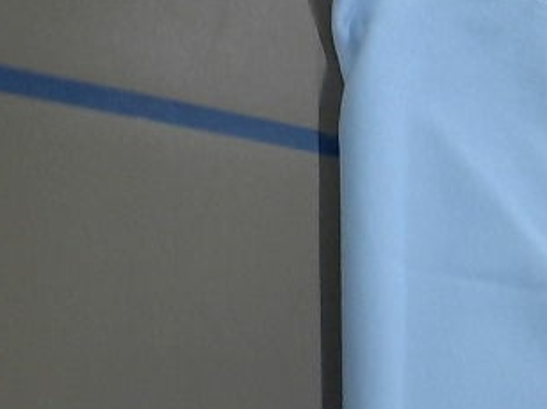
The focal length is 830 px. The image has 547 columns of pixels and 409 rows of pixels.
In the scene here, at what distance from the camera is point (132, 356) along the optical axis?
268 mm

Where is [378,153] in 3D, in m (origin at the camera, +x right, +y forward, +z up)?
(0.042, 0.340, 0.021)

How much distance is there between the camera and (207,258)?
29.2cm

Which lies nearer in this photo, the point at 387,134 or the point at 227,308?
the point at 227,308

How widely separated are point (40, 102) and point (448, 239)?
0.17 m

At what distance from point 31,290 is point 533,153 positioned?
23.9 cm

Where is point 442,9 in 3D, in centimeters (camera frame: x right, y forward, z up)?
(7.7, 38.2, 8.9)

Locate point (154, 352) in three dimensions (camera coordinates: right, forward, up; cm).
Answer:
(-3.9, 27.2, -4.8)

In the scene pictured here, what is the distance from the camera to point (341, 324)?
0.31 m

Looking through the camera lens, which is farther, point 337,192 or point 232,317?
point 337,192

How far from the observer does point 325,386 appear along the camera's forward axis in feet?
1.00

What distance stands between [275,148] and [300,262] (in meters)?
0.04

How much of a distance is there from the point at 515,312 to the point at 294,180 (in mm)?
110

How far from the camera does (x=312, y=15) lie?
34.7cm

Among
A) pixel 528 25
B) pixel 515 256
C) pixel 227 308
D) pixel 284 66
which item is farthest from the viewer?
pixel 528 25

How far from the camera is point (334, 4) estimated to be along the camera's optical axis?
1.150 ft

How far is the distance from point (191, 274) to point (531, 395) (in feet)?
0.50

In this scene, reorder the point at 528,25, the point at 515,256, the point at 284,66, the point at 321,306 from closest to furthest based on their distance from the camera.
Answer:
the point at 321,306
the point at 284,66
the point at 515,256
the point at 528,25

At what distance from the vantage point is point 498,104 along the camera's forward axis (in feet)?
1.27

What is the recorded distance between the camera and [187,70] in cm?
30.8

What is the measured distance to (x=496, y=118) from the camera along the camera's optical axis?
38.3cm

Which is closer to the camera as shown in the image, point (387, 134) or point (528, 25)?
point (387, 134)
